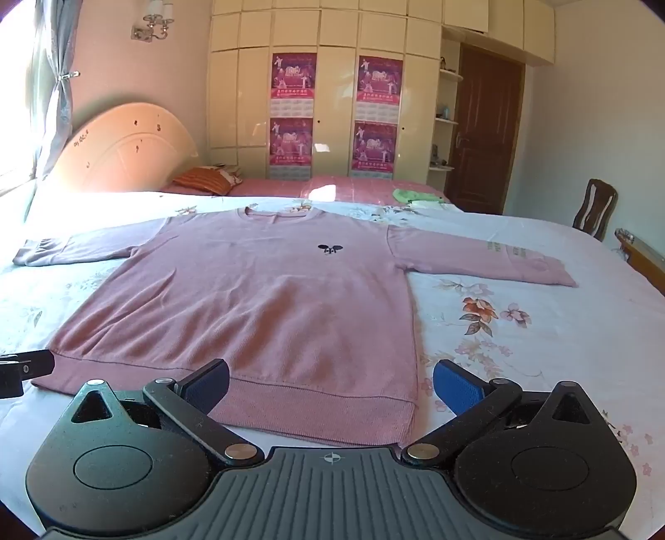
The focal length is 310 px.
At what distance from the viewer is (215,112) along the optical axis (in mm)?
2256

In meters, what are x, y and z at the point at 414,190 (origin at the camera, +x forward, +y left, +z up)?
(1.967, -0.535, 0.656)

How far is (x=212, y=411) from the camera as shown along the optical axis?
23.8 centimetres

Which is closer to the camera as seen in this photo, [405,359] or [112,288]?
[405,359]

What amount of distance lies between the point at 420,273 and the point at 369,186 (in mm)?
1600

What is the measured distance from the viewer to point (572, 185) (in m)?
2.03

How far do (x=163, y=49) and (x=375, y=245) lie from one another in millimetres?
2122

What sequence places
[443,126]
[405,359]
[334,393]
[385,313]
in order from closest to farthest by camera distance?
[334,393] < [405,359] < [385,313] < [443,126]

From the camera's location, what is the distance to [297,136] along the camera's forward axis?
242.6 cm

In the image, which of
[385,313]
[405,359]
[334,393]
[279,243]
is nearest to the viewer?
[334,393]

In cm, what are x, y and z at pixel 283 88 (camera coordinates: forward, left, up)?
(218.9, 42.5, 166.9)

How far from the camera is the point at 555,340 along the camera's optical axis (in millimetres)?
330

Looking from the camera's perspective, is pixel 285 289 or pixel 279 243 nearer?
pixel 285 289

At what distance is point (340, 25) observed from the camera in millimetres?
1871

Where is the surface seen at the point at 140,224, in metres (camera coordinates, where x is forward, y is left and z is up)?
(0.585, 0.431, 0.140)

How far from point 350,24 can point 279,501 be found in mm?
2860

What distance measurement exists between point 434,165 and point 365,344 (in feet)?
9.19

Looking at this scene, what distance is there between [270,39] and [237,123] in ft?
2.68

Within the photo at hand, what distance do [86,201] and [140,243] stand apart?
1.527 feet

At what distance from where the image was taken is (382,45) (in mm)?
1973

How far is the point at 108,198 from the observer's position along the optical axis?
2.363 ft

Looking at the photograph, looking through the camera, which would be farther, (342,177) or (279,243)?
(342,177)

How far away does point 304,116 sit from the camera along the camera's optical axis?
91.88 inches
